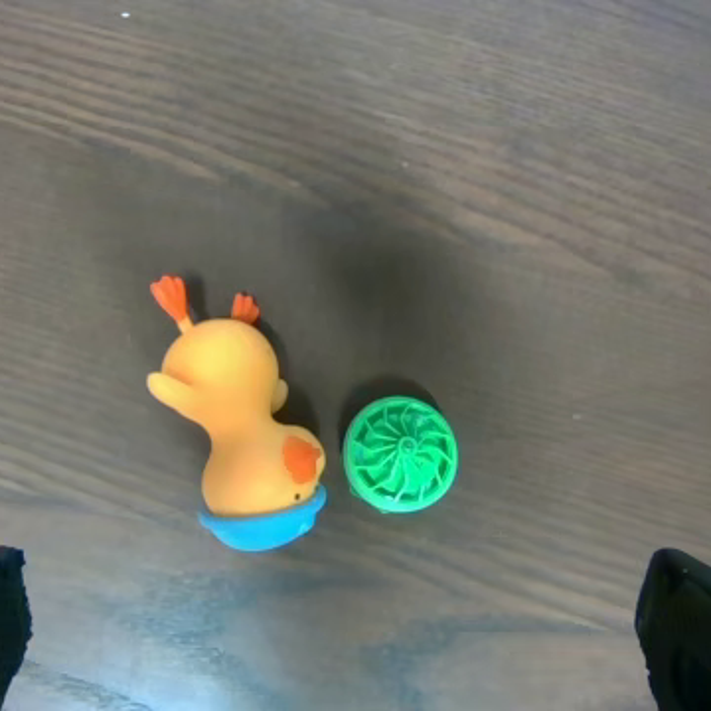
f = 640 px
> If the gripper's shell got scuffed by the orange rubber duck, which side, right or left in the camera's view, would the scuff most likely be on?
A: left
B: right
A
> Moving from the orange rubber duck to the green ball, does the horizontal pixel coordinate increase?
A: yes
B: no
A
